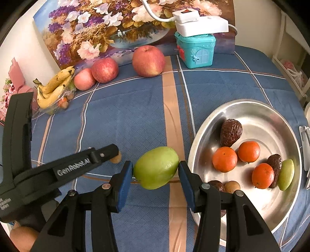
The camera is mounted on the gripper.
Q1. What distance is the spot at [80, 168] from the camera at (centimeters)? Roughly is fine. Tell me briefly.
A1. Roughly 7cm from the viewpoint.

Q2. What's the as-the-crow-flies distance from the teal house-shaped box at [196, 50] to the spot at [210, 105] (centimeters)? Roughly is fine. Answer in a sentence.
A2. The distance is about 13cm.

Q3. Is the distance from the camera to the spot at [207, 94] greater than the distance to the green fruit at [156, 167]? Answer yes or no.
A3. Yes.

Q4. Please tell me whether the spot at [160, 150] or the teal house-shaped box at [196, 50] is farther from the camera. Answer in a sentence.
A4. I'd go with the teal house-shaped box at [196, 50].

